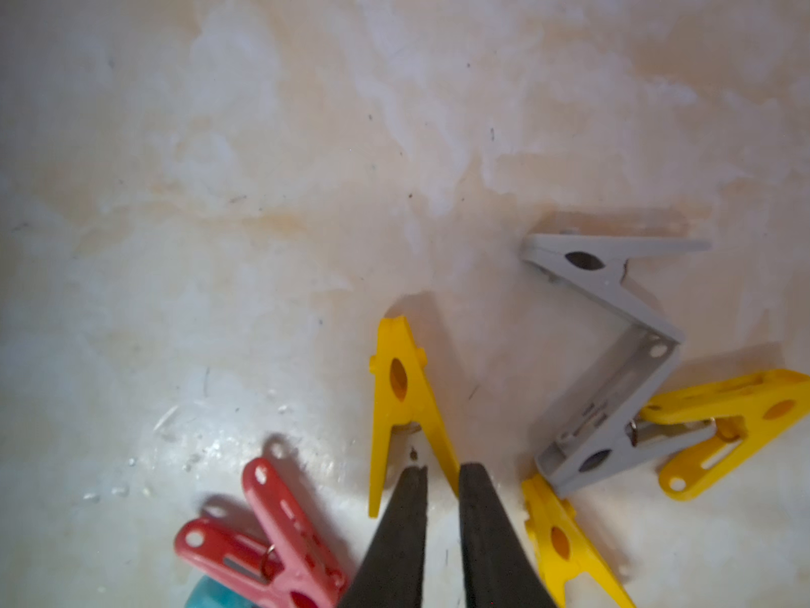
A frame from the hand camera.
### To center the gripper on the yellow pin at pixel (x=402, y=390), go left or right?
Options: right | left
left

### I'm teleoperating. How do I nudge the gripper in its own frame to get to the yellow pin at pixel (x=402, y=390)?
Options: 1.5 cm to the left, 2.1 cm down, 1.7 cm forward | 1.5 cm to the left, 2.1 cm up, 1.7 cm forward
1.5 cm to the left, 2.1 cm up, 1.7 cm forward

